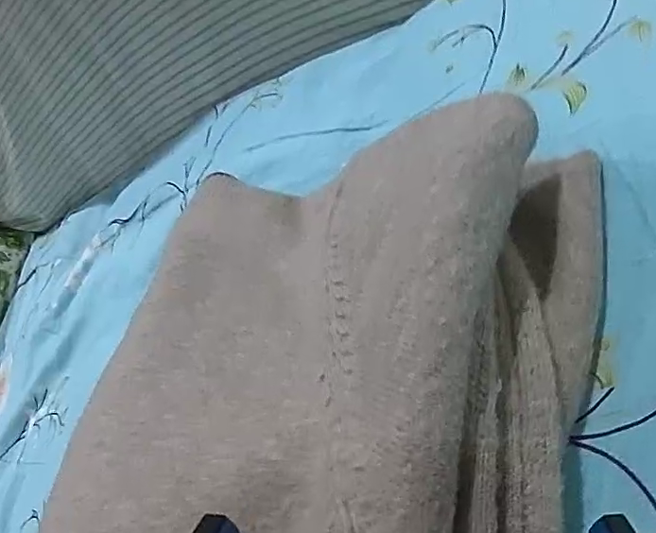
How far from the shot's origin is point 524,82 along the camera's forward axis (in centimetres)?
26.8

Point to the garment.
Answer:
(343,456)

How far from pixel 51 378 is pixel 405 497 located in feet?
1.623

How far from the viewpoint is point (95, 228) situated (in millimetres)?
606

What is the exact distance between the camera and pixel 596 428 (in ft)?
0.489

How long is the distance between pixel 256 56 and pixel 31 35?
244mm

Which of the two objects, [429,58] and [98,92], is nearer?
[429,58]

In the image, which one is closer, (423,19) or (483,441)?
(483,441)

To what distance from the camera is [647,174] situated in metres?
0.185

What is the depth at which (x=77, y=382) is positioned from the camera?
0.465 meters

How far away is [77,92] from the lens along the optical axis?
1.787 ft

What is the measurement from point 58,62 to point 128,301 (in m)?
0.268

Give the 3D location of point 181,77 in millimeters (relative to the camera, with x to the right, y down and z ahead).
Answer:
(-137, -176, 507)

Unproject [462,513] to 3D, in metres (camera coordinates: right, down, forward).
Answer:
(0.029, 0.054, 0.117)

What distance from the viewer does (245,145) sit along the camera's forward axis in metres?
0.433

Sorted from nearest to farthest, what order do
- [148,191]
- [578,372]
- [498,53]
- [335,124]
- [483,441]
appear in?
1. [483,441]
2. [578,372]
3. [498,53]
4. [335,124]
5. [148,191]

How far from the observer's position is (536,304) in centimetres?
15.8

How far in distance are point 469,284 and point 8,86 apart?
60.4cm
